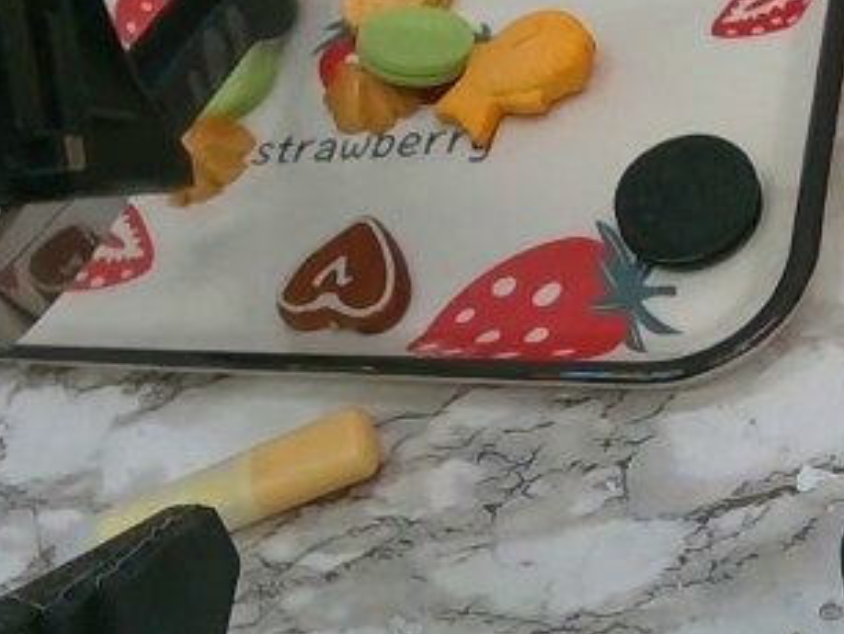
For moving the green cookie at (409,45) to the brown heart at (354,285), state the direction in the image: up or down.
down
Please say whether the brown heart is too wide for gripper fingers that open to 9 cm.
no
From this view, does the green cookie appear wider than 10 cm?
no
